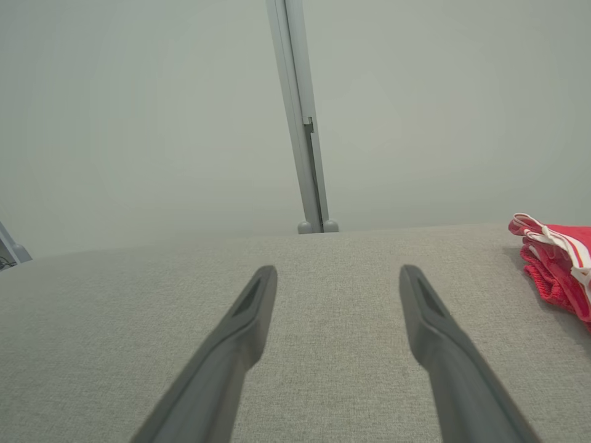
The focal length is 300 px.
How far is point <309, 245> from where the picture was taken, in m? 0.455 metres from the camera.
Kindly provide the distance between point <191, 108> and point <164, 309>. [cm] approx 55.8 centimetres
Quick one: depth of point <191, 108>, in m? 0.767 metres.
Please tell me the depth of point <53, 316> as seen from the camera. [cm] 39.4 centimetres.
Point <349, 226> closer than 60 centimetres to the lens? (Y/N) N
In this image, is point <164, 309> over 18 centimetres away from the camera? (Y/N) Y
